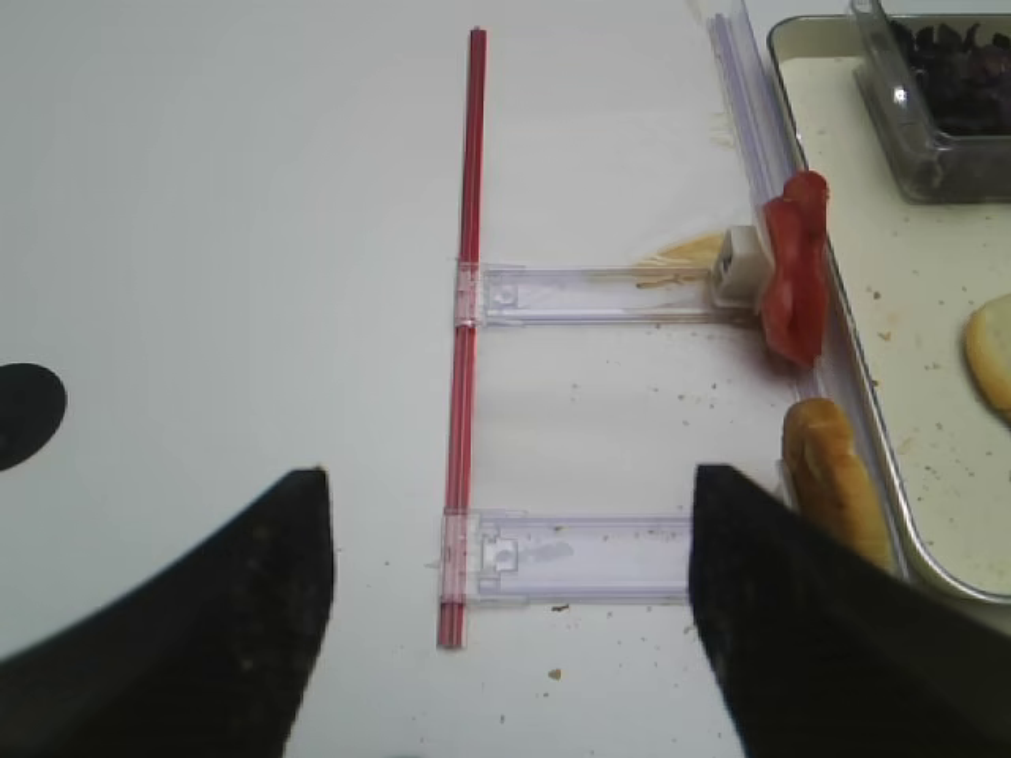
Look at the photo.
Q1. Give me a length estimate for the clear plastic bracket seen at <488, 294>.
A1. 13.4 cm

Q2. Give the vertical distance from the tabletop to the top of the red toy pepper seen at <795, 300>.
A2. 6.3 cm

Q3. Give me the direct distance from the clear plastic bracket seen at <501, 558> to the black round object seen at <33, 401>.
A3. 24.3 cm

